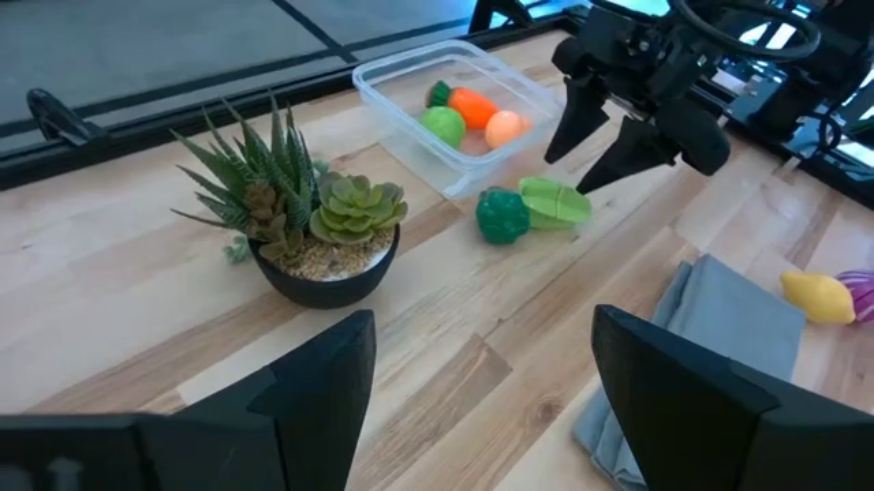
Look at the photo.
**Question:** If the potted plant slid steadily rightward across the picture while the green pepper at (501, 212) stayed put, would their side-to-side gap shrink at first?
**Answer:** Yes.

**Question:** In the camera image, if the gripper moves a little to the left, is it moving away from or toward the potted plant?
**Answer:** Toward.

